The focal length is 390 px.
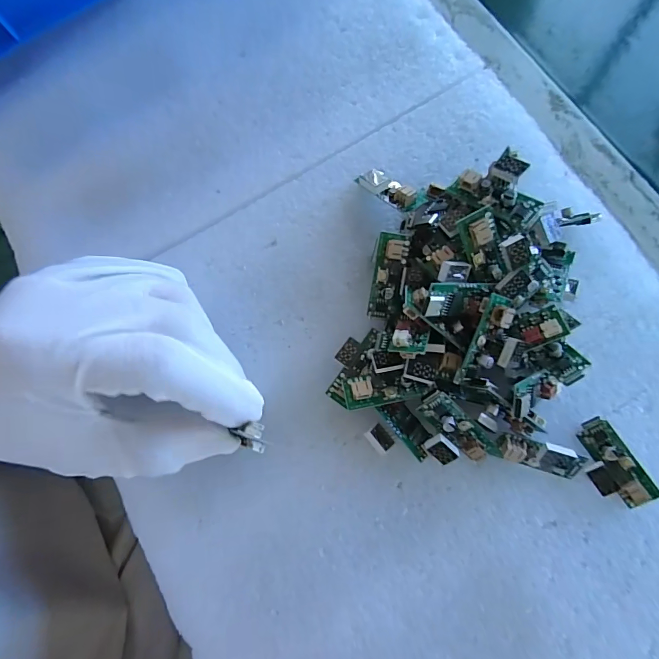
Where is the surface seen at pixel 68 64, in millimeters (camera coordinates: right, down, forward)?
(-153, -155, 227)

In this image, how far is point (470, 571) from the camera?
0.166m

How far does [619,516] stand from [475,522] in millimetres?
64

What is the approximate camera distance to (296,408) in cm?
18.2

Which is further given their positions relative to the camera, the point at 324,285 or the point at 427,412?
the point at 324,285

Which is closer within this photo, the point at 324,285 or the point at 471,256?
the point at 471,256

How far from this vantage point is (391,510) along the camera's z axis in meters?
0.171

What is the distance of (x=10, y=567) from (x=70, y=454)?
0.117 metres

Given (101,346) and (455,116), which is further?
(455,116)

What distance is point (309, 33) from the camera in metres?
0.225

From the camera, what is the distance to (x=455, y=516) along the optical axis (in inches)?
6.66

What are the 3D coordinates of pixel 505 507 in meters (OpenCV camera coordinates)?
(0.077, 0.078, 0.170)

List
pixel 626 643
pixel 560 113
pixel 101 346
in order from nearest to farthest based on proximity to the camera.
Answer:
pixel 101 346 → pixel 626 643 → pixel 560 113

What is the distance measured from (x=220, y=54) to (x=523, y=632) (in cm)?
32.7

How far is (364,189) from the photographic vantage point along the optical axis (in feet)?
0.655

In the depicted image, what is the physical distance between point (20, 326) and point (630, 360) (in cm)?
24.9

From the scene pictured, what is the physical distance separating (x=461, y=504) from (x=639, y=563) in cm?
8.0

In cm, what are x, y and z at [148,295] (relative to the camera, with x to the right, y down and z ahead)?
(-7.0, -1.3, 15.0)

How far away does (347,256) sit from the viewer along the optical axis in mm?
196

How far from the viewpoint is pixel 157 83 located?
0.221 meters

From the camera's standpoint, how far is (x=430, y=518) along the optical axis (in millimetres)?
169

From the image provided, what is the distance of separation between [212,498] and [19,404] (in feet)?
0.281

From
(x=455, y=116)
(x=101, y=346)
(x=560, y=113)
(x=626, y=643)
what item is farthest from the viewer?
(x=560, y=113)
